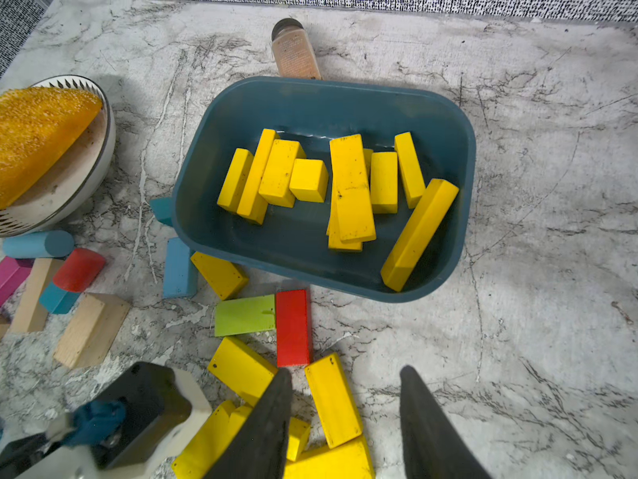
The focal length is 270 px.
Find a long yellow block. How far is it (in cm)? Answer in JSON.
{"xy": [338, 414], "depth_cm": 21.7}
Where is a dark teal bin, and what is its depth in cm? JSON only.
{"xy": [314, 112], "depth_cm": 27.1}
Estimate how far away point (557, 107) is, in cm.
27.1
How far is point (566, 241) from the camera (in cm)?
23.6
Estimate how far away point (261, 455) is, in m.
0.060
